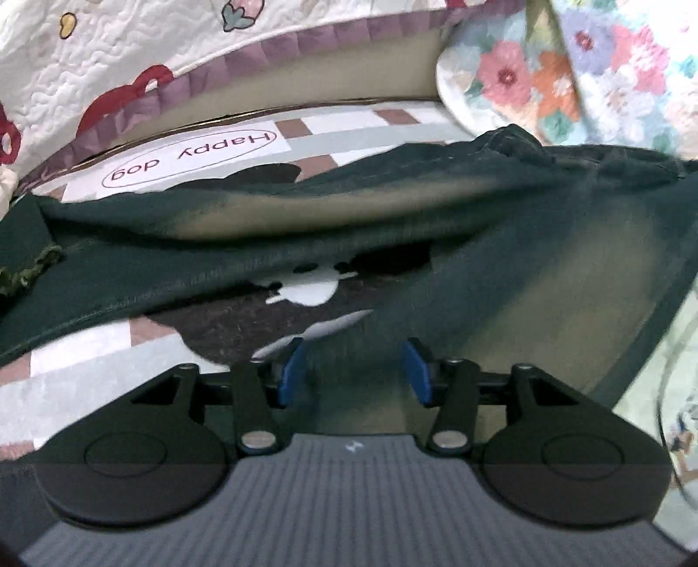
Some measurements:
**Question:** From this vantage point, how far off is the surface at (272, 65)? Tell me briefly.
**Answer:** Somewhere near 437 mm.

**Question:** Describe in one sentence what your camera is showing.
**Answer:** A dark green garment with faded tan patches lies spread over a patterned cloth printed with cartoon dog designs, with quilted and floral fabrics behind it and my black gripper with blue-tipped fingers in the foreground.

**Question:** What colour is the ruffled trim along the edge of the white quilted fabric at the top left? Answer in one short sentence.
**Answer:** The ruffled trim is a dusty purple.

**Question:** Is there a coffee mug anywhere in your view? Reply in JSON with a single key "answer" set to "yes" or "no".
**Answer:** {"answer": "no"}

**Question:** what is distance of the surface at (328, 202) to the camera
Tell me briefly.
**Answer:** 276 mm.

